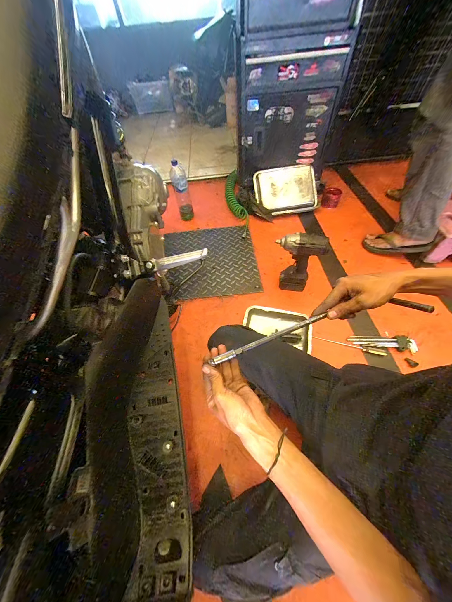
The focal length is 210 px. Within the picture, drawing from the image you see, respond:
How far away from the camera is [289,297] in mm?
926

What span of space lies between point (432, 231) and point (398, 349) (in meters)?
0.59

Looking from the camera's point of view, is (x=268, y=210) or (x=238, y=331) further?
(x=268, y=210)

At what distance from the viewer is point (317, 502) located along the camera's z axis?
0.26m

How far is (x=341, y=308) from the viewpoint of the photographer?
1.149ft

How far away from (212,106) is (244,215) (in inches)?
66.49

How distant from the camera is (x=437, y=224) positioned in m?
0.92

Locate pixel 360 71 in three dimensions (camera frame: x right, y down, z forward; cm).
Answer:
(66.9, -113.1, 106.2)

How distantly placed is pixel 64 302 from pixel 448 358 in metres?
1.16

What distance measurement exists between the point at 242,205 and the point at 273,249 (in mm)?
400

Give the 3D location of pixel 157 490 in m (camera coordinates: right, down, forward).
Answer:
(-0.136, 0.377, 0.411)

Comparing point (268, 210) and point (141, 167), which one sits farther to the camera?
point (268, 210)

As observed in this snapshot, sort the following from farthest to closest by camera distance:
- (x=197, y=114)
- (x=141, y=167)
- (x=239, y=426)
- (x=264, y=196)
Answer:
1. (x=197, y=114)
2. (x=264, y=196)
3. (x=141, y=167)
4. (x=239, y=426)

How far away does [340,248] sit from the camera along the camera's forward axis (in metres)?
1.08

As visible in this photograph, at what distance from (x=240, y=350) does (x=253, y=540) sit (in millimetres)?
341

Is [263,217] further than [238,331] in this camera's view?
Yes

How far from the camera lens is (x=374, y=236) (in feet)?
3.49

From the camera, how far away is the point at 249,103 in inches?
39.63

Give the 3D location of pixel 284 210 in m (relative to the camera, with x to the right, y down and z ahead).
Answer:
(0.336, -0.513, 1.212)

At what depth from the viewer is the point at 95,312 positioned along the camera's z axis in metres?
0.47

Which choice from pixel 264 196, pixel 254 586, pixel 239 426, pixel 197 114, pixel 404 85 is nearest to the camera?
pixel 239 426

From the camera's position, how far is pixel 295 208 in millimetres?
1209

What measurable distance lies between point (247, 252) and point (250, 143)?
0.61 meters
